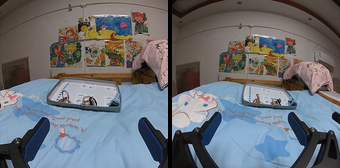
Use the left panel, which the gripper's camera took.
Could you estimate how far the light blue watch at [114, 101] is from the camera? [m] 0.429 m
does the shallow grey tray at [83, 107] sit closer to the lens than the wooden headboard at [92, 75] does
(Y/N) Y
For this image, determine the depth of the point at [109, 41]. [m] 1.319 m
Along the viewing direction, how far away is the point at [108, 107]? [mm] 432 mm
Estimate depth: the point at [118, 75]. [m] 1.339 m
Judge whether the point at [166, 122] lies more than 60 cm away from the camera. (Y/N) N
